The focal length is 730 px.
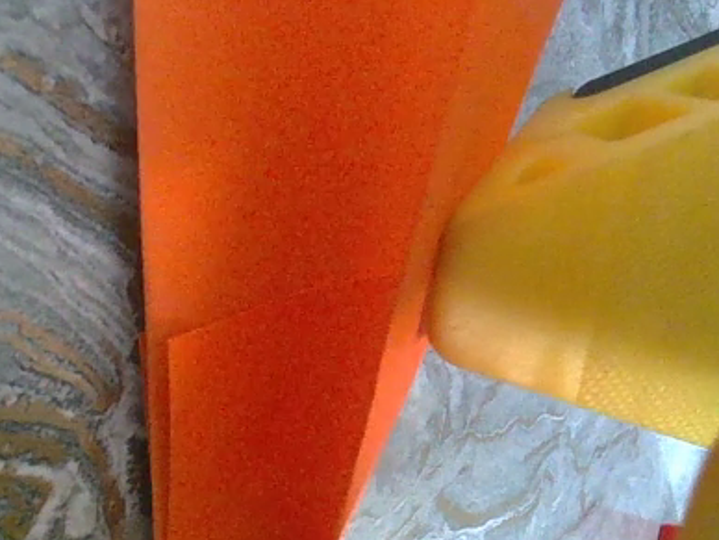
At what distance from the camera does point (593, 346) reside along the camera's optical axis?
0.07m

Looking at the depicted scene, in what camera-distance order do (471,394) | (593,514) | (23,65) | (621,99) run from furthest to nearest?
(593,514), (471,394), (621,99), (23,65)

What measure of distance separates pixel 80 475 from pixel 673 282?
6.0 cm

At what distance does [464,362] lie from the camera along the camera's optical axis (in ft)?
0.26

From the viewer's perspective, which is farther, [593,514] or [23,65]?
[593,514]

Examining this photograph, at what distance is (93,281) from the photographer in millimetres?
68

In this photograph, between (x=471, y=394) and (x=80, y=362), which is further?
(x=471, y=394)

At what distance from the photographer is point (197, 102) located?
0.07 metres

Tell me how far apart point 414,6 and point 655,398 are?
0.158 feet

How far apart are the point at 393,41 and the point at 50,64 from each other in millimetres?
36

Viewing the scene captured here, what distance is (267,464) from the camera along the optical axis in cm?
8.1

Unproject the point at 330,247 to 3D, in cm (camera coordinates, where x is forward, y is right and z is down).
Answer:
(8.2, -0.3, -0.2)

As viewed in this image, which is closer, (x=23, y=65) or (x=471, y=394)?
(x=23, y=65)

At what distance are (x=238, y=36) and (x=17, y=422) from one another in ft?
0.14

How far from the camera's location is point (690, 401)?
0.07 m

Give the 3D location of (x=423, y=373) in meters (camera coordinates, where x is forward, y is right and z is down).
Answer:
(0.121, 0.010, 0.017)

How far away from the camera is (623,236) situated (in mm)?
72

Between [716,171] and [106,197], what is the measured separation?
0.188ft

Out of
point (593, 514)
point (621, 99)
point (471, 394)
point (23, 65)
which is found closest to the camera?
point (23, 65)

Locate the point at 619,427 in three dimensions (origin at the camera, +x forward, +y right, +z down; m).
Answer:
(0.223, 0.079, 0.048)

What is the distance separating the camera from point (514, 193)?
0.07 meters

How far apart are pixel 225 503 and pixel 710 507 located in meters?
0.05

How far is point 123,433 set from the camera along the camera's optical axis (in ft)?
0.23
